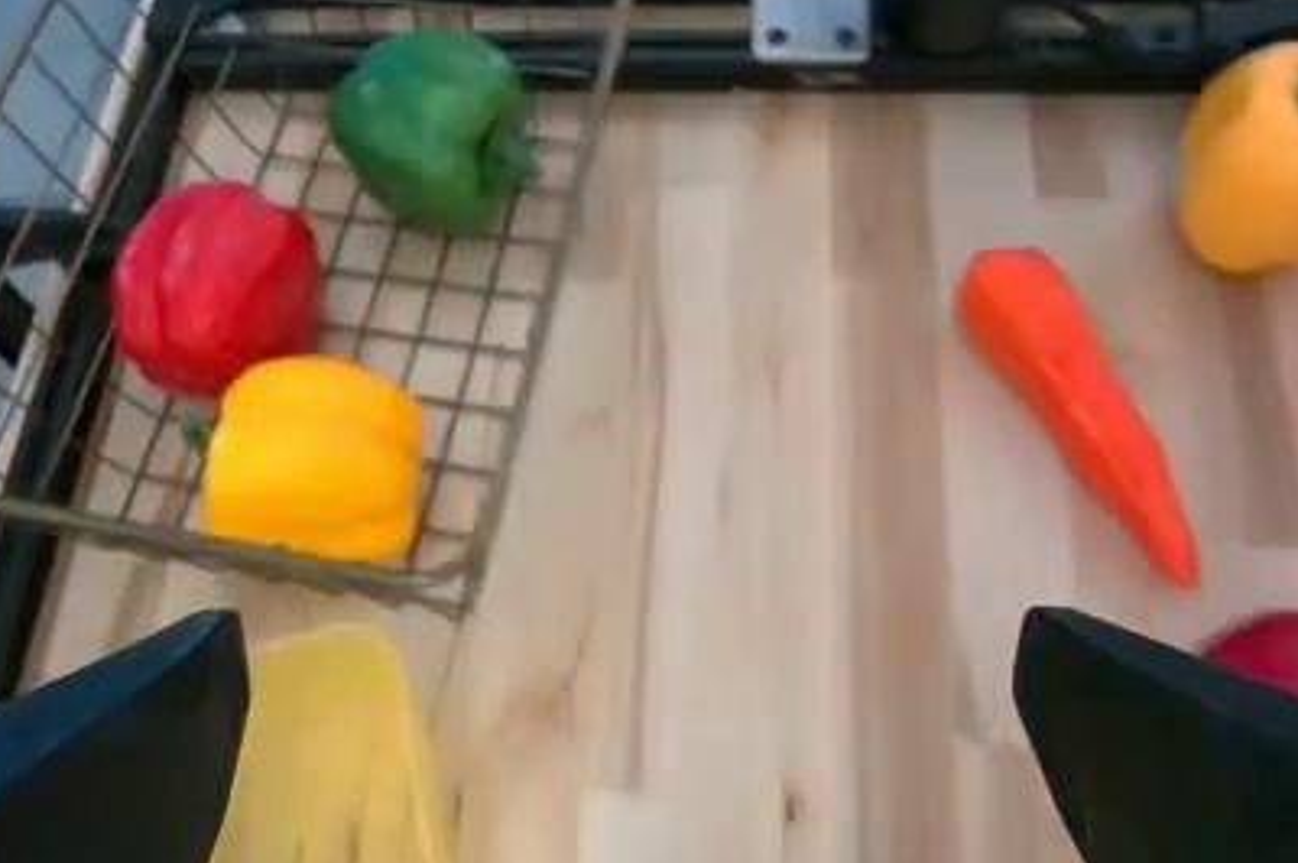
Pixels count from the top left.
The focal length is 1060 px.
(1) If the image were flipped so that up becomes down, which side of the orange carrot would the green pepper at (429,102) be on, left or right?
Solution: left
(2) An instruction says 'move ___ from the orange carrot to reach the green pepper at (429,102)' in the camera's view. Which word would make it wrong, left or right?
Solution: right
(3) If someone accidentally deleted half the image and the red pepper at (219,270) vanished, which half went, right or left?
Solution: left
